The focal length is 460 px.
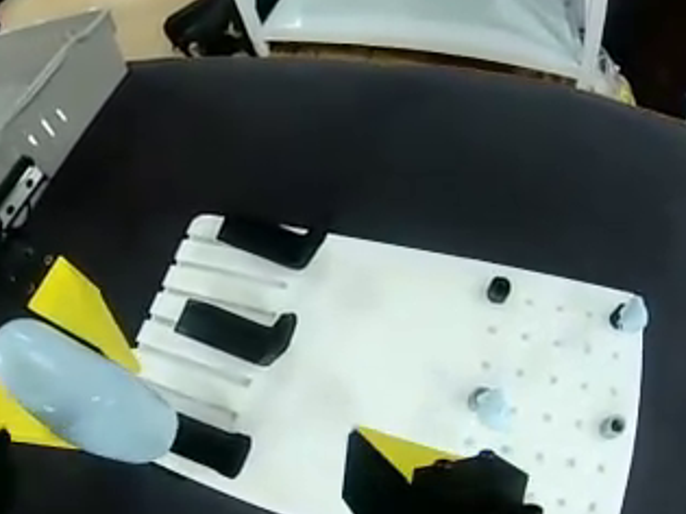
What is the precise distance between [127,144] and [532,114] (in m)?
0.334

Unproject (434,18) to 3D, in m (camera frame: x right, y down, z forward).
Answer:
(0.357, -0.773, 1.378)

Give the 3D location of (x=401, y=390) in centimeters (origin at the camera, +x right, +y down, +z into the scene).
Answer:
(3.2, 6.6, 22.8)

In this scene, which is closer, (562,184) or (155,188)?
(562,184)

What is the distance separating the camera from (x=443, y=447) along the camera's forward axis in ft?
0.695

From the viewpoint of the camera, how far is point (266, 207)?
30.1cm

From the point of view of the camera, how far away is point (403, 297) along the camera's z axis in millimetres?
255

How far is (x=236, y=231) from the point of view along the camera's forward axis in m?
0.260

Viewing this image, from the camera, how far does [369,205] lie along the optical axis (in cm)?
29.4

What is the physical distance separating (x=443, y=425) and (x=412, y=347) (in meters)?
0.045

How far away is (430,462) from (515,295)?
0.584 feet

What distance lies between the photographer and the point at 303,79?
368 millimetres

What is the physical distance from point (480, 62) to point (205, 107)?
4.376 feet

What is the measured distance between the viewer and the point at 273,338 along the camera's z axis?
219mm

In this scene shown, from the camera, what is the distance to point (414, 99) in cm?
34.1

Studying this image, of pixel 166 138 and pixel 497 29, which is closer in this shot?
pixel 166 138

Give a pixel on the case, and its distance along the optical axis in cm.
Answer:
(81,390), 9.2 cm

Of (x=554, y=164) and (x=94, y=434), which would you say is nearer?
(x=94, y=434)
